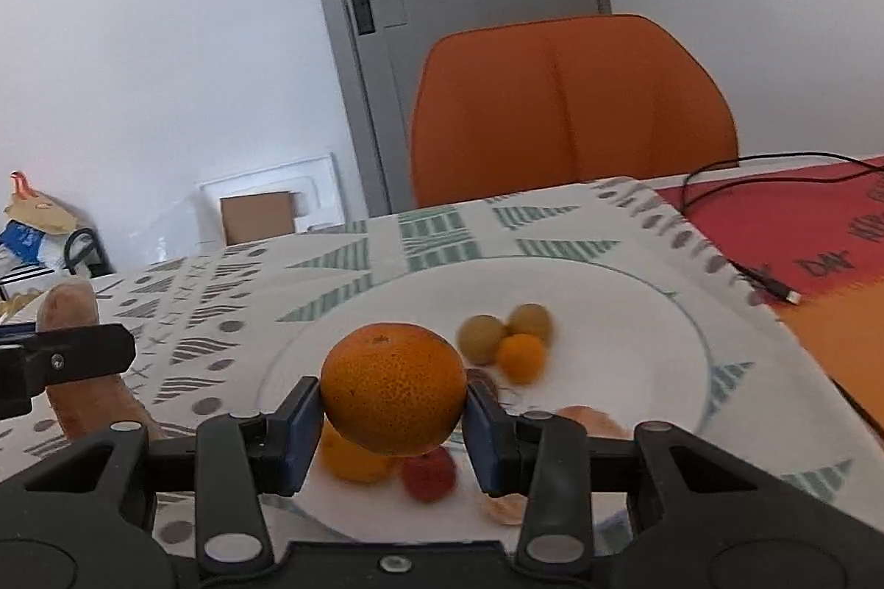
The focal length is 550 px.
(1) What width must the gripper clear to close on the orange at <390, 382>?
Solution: 3.4 cm
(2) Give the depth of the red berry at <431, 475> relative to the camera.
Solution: 20.3 cm
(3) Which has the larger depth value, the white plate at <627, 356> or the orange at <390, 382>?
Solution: the white plate
